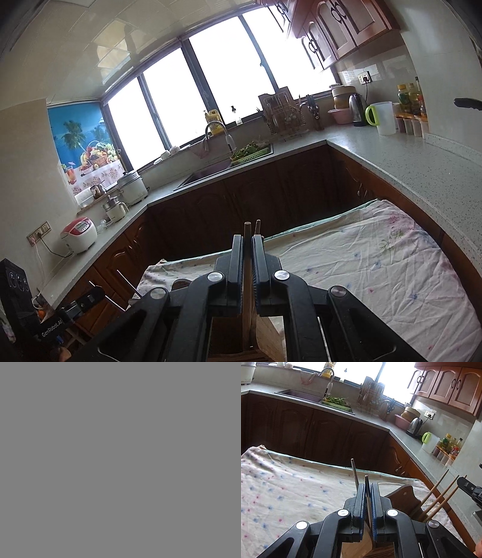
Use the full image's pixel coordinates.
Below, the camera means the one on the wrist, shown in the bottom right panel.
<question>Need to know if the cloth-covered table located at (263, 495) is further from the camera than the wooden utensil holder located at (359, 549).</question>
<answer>Yes</answer>
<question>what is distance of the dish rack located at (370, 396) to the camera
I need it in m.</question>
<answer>1.395m</answer>
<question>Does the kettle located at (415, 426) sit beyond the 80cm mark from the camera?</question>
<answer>Yes</answer>
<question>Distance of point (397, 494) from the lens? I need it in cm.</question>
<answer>20.4cm</answer>
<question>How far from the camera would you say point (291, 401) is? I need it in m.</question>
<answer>0.940m</answer>
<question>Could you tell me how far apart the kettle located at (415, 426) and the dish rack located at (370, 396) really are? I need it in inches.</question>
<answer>23.5in</answer>
